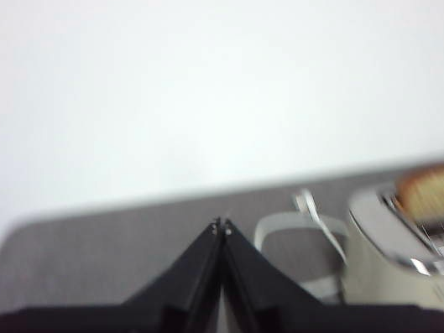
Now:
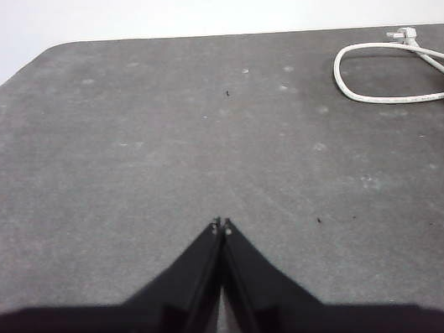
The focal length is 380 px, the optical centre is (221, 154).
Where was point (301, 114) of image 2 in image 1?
hidden
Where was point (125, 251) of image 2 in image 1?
out of view
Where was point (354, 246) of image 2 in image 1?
out of view
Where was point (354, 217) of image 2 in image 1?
out of view
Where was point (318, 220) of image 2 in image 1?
out of view
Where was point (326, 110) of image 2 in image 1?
hidden
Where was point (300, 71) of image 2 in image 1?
hidden
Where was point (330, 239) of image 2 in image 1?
out of view
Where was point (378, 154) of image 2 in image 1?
out of view
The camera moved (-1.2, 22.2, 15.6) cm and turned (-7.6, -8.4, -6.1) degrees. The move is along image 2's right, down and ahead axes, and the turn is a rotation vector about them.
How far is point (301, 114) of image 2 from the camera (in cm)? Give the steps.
Match in image 1: hidden, so can't triangulate
Depth by eye ~ 45.6 cm
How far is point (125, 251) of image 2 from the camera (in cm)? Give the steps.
Match in image 1: out of view, so can't triangulate
Depth by eye ~ 28.8 cm
